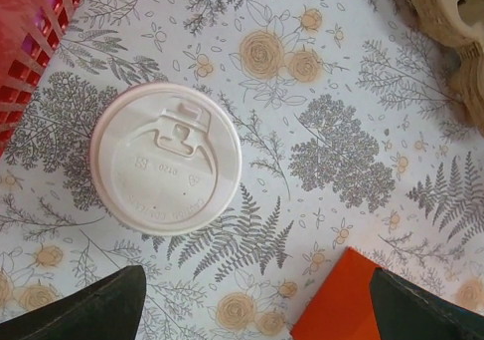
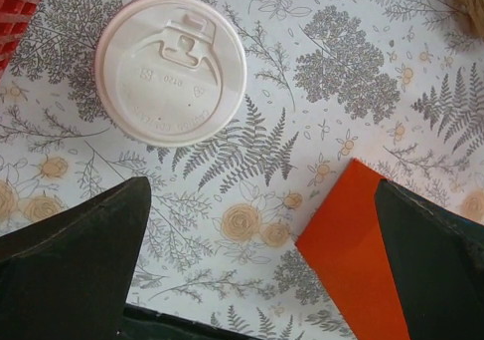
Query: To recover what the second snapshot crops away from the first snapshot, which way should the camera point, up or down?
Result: up
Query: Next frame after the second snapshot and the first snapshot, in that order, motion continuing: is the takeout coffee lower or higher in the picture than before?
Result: lower
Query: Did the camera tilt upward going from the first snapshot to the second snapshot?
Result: no
